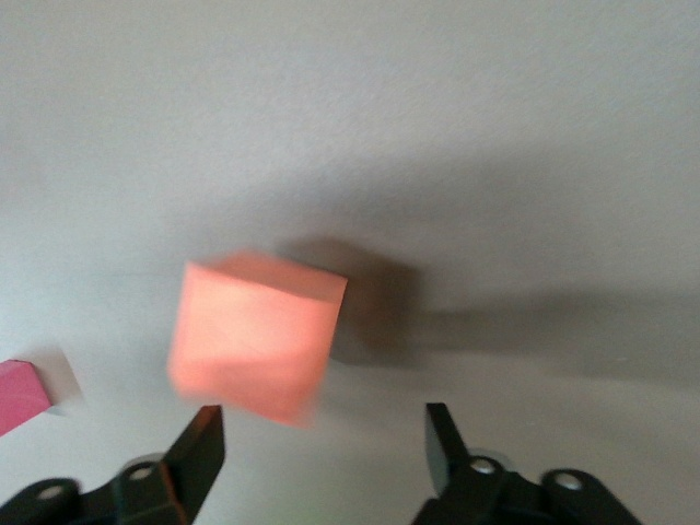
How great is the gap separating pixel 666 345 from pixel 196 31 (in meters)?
0.25

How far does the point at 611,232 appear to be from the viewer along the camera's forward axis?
16.4cm

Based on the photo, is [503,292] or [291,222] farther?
[291,222]

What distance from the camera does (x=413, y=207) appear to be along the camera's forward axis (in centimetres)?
19.4

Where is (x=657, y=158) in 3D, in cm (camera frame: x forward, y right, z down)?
(15.1, 11.0, -3.8)

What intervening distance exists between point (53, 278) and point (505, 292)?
1.063 ft

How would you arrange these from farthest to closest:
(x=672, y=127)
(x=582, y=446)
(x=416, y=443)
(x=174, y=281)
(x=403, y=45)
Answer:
(x=174, y=281) > (x=416, y=443) > (x=582, y=446) > (x=403, y=45) > (x=672, y=127)

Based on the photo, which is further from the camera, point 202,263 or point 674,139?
point 202,263

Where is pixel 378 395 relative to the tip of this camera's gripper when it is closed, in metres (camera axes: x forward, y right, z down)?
(0.070, 0.025, 0.013)

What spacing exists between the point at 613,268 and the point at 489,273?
0.158 ft

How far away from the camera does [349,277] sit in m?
0.22

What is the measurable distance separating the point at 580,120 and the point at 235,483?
31.7cm

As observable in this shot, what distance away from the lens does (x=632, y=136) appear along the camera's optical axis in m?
0.15

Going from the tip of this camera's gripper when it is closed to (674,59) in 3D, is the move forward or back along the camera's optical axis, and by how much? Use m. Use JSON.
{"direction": "back", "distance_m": 0.023}

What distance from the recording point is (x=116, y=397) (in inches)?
13.02

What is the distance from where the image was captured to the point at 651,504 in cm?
19.0

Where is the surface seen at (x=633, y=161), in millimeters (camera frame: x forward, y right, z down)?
(154, 103, -38)

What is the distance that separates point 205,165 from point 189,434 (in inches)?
5.90

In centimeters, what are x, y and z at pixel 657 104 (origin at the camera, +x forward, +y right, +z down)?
(14.6, 10.6, -5.6)

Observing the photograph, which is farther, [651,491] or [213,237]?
[213,237]

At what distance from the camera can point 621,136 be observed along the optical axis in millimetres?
153

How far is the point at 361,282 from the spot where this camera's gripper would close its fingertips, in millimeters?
73

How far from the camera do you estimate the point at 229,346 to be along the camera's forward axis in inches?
6.64

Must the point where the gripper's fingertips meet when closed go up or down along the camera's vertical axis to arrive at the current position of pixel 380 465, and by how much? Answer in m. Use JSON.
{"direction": "down", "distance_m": 0.060}

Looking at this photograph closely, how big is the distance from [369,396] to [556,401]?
9.5 cm

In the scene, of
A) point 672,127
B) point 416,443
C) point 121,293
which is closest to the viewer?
point 672,127

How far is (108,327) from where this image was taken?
307 millimetres
